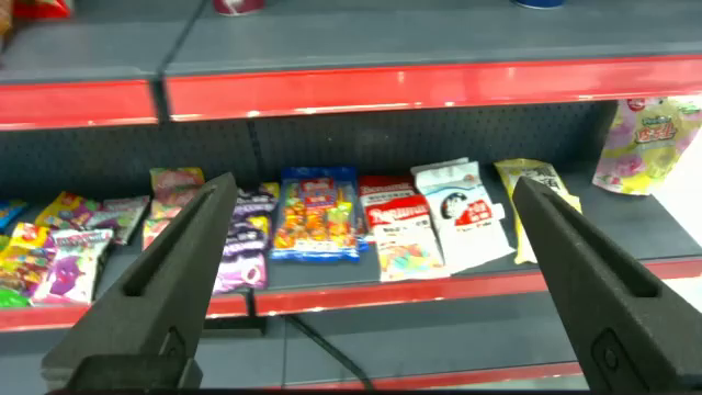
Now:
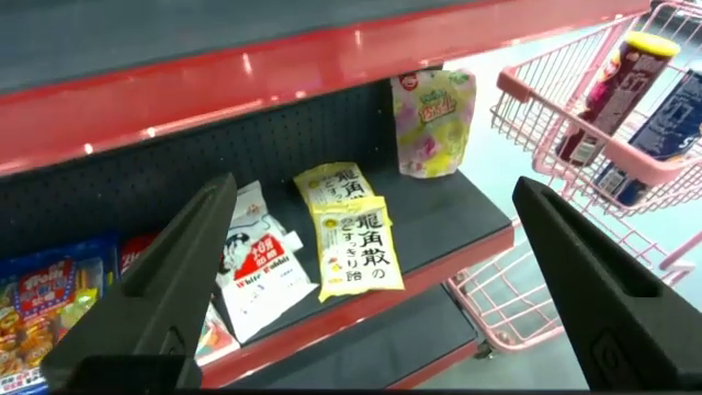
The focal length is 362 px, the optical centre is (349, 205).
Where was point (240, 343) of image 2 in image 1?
[450, 273]
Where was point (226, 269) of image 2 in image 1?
[448, 216]
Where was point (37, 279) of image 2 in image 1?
[312, 185]
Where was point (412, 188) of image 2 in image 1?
[603, 198]
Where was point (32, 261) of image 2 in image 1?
[306, 172]
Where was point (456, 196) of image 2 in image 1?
[647, 216]
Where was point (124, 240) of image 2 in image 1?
[360, 175]
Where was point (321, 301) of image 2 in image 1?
[517, 263]
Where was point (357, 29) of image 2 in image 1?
out of view
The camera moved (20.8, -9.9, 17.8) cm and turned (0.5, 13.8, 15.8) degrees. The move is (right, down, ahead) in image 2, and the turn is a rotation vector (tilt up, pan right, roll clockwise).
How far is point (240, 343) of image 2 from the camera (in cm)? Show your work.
Match in image 1: (450, 273)
Lens distortion: small
Without the rotation = (450, 273) rotated by (-0.5, -13.8, -15.8) degrees = (376, 256)
Disparity in x = 376 − 240 = 136 px
Pixels from centre = 376 − 349 = 27 px
Depth = (focal length × move right − pixels from centre × move ahead) / disparity = (362 × 20.8 − 27 × 17.8) / 136 = (7529.6 − 480.6) / 136 = 7049 / 136 = 51.8 cm
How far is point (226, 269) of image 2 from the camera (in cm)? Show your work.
Match in image 1: (448, 216)
Lens distortion: small
Without the rotation = (448, 216) rotated by (-0.5, -13.8, -15.8) degrees = (359, 204)
Disparity in x = 359 − 226 = 133 px
Pixels from centre = 359 − 349 = 10 px
Depth = (focal length × move right − pixels from centre × move ahead) / disparity = (362 × 20.8 − 10 × 17.8) / 133 = (7529.6 − 178) / 133 = 7351.6 / 133 = 55.3 cm
